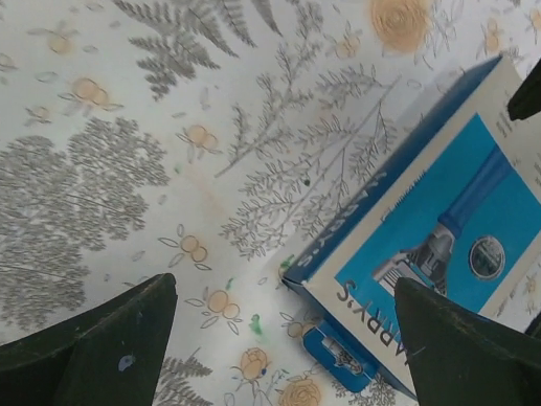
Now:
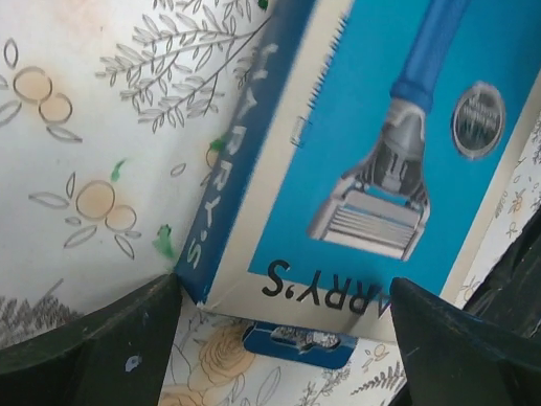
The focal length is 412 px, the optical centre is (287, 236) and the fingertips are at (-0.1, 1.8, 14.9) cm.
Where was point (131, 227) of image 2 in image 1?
[236, 316]
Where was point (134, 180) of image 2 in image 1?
[238, 289]
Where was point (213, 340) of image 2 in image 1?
[288, 390]
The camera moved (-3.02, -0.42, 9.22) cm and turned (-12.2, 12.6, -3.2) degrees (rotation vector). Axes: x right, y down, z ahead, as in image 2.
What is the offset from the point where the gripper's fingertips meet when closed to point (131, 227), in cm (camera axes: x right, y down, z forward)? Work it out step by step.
Match in image 1: (236, 316)
Lens distortion: small
Corrected for the turn = (236, 316) rotated by (12.2, -12.6, 3.2) degrees = (139, 223)
Disparity in x = 139 − 131 = 8 px, too small to triangulate
Estimated depth ≈ 13.9 cm
Right of the camera = (x − centre x) × depth / focal length = (131 − 287) × 13.9 / 412 = -5.3 cm
Down from the camera = (y − centre y) × depth / focal length = (227 − 236) × 13.9 / 412 = -0.3 cm
Offset = (right, down, depth) − fingertips = (-5.3, -0.3, 13.9) − (-0.1, 1.8, 14.9) = (-5.2, -2.1, -1.0) cm
If I closed now, would that point be between the fingertips? no
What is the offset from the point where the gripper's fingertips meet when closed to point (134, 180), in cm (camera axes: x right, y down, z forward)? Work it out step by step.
Match in image 1: (238, 289)
Lens distortion: small, but the shift is too small to rely on once the turn is undone
Estimated depth ≈ 13.6 cm
Right of the camera = (x − centre x) × depth / focal length = (134 − 287) × 13.6 / 412 = -5.1 cm
Down from the camera = (y − centre y) × depth / focal length = (180 − 236) × 13.6 / 412 = -1.8 cm
Offset = (right, down, depth) − fingertips = (-5.1, -1.8, 13.6) − (-0.1, 1.8, 14.9) = (-5.0, -3.6, -1.3) cm
If I closed now, would that point be between the fingertips? no
